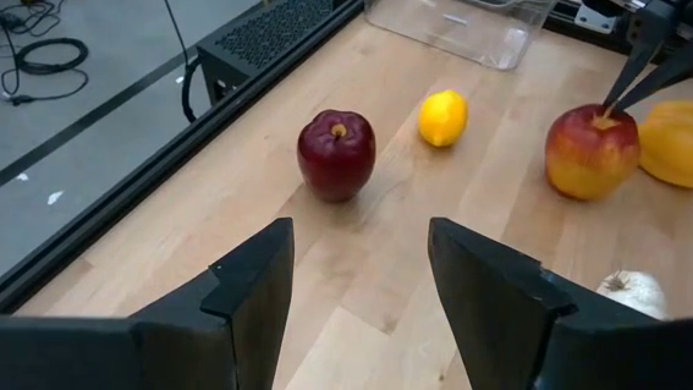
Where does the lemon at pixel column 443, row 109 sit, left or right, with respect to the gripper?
right
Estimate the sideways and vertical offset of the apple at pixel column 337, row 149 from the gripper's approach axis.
left: 0.1 cm; down: 3.7 cm
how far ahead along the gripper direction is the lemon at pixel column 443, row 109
around 31.2 cm
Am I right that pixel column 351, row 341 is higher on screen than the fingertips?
no
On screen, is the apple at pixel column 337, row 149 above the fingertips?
yes
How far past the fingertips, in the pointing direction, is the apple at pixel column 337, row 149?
around 21.7 cm
